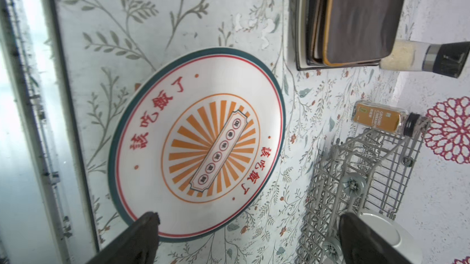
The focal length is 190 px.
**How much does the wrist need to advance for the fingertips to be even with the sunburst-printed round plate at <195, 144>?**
Around 8.4cm to go.

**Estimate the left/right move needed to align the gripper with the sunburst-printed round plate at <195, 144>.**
4.8cm to the left to line up with the sunburst-printed round plate at <195, 144>.

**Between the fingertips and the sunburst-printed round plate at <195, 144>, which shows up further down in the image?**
In the image, the fingertips appear further down.

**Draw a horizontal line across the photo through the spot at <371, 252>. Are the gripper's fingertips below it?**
No.

